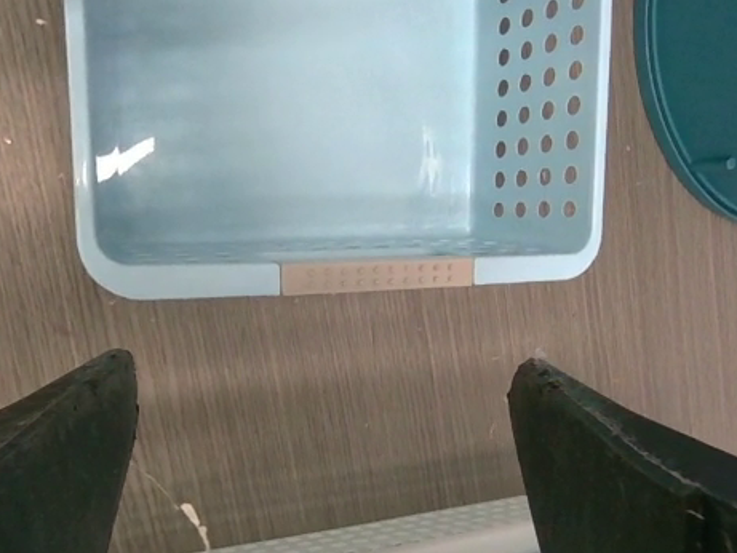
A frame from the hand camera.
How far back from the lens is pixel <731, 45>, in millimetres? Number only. 366
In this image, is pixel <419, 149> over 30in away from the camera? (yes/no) no
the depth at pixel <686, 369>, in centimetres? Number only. 44.9
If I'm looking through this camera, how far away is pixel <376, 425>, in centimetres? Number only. 35.2
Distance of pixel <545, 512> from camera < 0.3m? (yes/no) yes
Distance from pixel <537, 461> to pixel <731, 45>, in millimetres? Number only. 322
